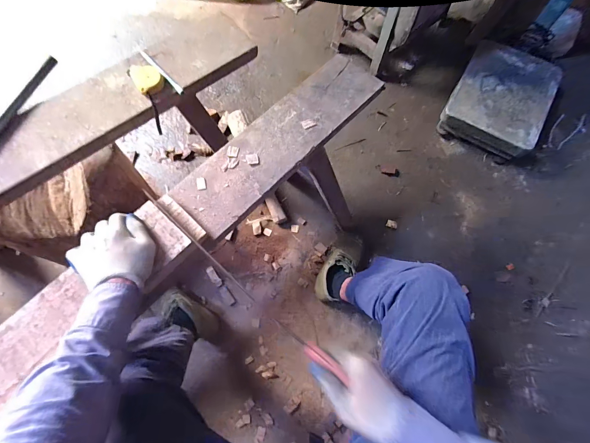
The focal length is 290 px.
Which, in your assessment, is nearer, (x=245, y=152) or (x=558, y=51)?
(x=245, y=152)

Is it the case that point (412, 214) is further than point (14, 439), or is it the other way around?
point (412, 214)

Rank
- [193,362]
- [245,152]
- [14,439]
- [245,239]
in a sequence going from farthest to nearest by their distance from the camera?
[245,239], [193,362], [245,152], [14,439]

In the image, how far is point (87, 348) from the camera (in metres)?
0.33

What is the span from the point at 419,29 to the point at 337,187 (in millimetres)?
922

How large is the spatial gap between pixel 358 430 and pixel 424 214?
836 mm

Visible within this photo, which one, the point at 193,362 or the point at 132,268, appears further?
the point at 193,362

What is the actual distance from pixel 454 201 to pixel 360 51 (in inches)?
28.55

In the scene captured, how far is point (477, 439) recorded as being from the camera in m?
0.33

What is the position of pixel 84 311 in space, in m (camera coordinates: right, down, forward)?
(-0.270, 0.115, 0.370)

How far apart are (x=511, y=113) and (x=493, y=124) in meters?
0.08

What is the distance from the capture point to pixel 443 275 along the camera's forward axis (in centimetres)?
47.1

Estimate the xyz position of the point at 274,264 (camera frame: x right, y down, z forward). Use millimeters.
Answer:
(-69, 142, 949)

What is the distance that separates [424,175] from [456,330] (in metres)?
0.72

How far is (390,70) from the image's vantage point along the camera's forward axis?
119.4 cm

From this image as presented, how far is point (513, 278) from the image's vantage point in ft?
3.23

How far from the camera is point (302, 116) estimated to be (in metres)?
0.59

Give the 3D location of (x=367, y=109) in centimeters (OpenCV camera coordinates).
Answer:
(29.2, -45.5, 117.5)

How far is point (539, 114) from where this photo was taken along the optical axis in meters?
1.02

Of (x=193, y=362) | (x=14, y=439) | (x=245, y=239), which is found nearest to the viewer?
(x=14, y=439)

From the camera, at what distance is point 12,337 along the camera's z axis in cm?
41.2

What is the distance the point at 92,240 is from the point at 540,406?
1.17 meters

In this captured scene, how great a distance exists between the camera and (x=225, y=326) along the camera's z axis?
883mm
